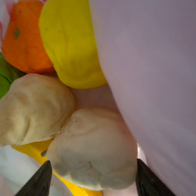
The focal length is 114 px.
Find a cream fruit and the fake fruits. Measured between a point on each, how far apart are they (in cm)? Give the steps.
Cream fruit: pixel (93, 148), depth ≈ 8.2 cm
Fake fruits: pixel (31, 108), depth ≈ 9.5 cm
Difference across the image ≈ 5.8 cm
Depth difference = 9.5 - 8.2 = 1.3 cm
Distance = sqrt(difference across the image^2 + depth difference^2) = sqrt(5.8^2 + 1.3^2) = 5.9 cm
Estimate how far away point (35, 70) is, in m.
0.111
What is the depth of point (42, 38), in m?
0.090
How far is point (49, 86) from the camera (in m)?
0.102
